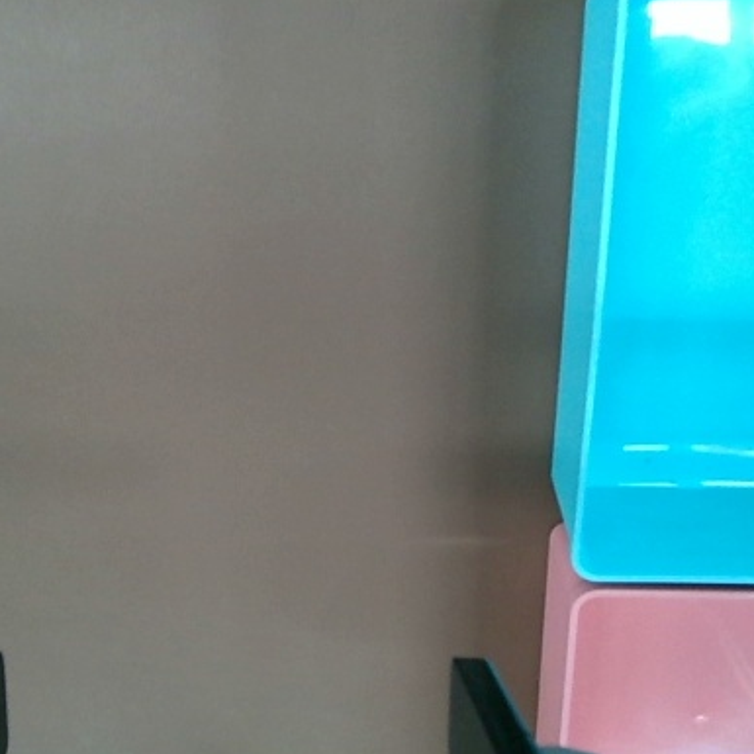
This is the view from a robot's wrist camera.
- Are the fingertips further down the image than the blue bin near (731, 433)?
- Yes.
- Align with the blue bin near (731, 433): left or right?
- Right, judging by the image.
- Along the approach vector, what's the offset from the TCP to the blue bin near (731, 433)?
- Roughly 31.6 cm.
